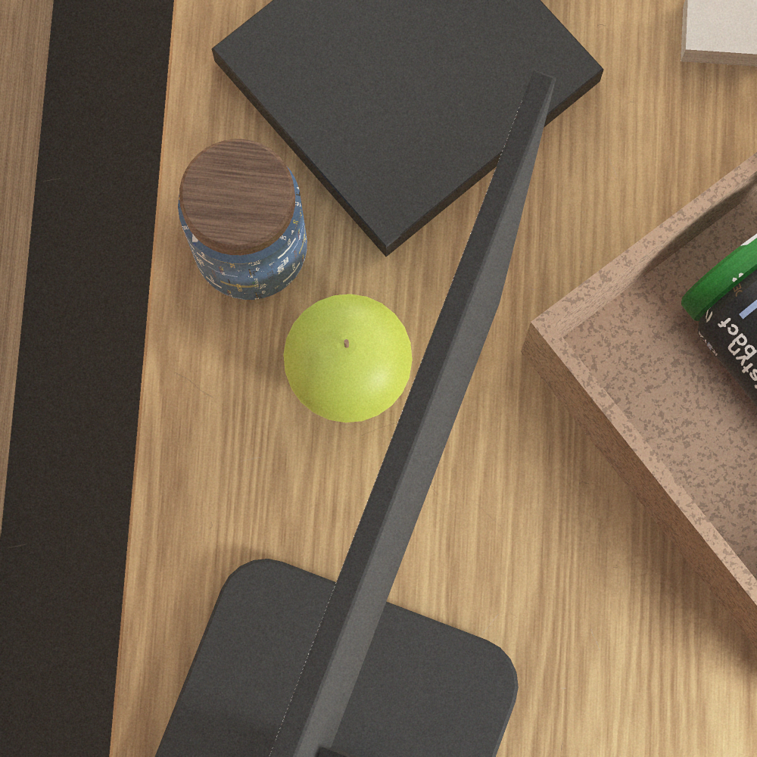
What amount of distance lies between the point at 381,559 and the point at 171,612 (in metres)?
0.378

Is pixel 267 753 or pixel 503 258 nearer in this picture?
pixel 503 258

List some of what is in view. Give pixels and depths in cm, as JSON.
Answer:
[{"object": "box", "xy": [400, 94], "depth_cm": 107.2}]

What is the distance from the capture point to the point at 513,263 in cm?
107.5

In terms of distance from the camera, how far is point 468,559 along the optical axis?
3.420 feet

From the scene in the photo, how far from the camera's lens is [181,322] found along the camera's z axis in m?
1.069

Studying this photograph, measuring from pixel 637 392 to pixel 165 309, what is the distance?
0.269 metres

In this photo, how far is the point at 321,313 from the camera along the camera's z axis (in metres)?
1.012

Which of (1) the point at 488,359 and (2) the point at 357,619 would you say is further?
(1) the point at 488,359

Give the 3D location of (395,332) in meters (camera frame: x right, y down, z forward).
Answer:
(0.009, -0.024, 1.013)

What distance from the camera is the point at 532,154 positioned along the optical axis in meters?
0.683

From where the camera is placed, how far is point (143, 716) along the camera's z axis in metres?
1.027

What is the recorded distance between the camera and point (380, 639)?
102.4 centimetres

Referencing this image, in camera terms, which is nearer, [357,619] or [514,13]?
[357,619]

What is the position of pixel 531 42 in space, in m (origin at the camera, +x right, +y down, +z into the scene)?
(0.087, -0.191, 1.078)

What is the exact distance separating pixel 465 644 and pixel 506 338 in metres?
0.173

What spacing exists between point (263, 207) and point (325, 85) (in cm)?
13.1

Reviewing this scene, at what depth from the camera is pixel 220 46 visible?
42.44 inches
